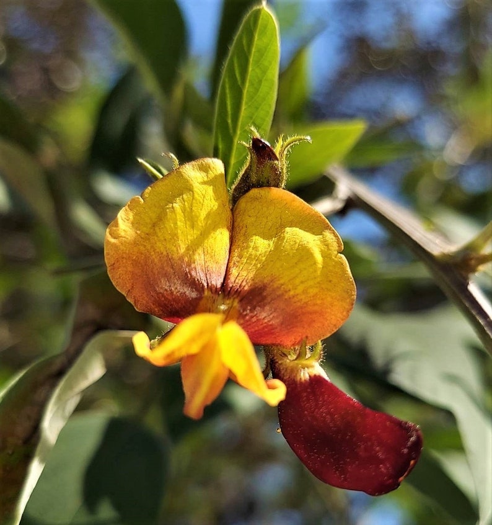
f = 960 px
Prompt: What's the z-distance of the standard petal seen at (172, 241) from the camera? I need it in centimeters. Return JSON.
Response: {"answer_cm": 7.5}

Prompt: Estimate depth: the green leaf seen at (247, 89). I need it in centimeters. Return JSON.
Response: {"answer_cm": 8.7}

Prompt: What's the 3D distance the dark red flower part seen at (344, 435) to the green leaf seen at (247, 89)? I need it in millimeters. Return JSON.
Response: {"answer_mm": 32}

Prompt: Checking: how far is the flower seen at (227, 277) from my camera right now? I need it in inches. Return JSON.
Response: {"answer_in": 3.1}

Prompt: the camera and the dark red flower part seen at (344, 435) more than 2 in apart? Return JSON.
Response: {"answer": true}

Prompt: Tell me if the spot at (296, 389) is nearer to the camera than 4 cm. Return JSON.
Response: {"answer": false}

